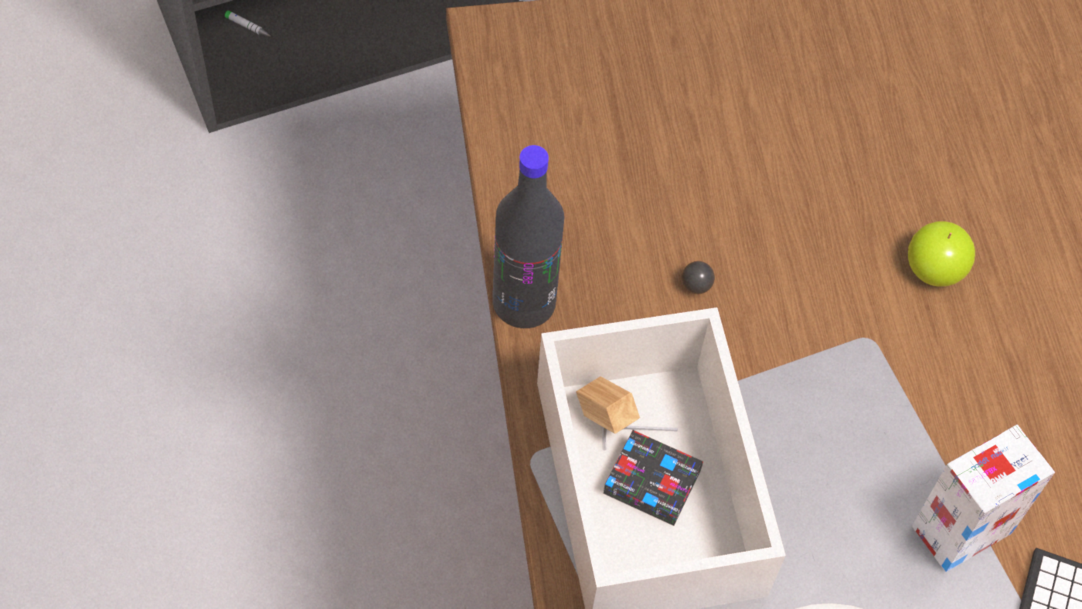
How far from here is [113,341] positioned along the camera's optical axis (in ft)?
9.179

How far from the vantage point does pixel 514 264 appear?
197.6cm

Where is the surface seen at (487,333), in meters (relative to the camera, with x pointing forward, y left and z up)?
(2.833, 0.086, -0.046)

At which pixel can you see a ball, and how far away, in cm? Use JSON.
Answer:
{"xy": [698, 277], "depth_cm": 209.8}

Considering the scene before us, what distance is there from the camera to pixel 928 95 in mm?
2293

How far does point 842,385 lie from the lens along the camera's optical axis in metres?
2.075

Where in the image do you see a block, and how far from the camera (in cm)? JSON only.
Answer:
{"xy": [607, 404], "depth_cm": 197.4}

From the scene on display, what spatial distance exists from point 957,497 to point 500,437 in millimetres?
1017

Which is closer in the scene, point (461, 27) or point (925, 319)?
point (925, 319)

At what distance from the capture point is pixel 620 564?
76.74 inches

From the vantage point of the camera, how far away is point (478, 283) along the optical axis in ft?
9.444

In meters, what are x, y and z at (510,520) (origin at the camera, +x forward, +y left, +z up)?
(2.674, 0.046, -0.326)

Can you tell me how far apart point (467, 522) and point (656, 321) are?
2.632ft

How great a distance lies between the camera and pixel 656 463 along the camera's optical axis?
1.981 metres

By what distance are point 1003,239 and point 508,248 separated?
650mm

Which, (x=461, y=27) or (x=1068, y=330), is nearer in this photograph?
(x=1068, y=330)

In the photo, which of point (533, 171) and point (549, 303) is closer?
point (533, 171)

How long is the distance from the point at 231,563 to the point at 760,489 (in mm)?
1035

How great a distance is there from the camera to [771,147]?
2.242 metres
